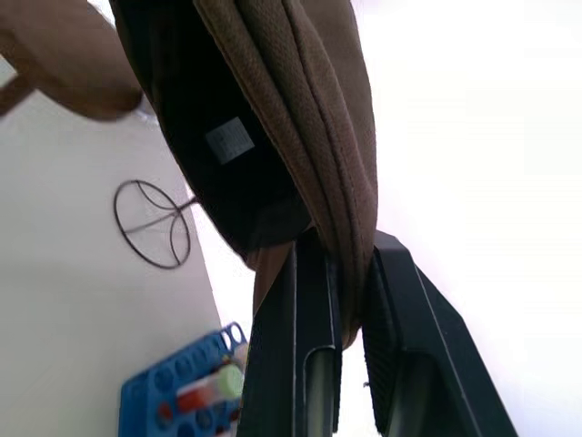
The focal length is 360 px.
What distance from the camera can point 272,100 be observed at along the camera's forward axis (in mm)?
65

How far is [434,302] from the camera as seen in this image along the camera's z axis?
0.066m

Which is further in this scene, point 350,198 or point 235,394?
point 235,394

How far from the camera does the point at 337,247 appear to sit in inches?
2.83

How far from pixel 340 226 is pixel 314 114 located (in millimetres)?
22

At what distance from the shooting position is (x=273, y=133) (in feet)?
0.219

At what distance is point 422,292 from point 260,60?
0.171 feet

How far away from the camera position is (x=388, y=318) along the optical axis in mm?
63

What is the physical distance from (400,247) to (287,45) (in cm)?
4.7

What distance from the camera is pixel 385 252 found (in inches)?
2.97

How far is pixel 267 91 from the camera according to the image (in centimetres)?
6.5

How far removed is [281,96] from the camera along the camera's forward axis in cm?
6.6

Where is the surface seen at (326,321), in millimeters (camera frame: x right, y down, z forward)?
(7, 18, 62)

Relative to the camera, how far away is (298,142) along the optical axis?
0.218ft

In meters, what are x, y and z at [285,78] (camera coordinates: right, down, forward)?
(-0.001, -0.025, 0.065)

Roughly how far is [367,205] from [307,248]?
0.61 inches

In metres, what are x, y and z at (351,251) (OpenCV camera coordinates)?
(0.013, 0.007, 0.072)

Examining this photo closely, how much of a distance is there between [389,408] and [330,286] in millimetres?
24

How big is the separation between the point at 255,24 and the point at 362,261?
0.049 meters
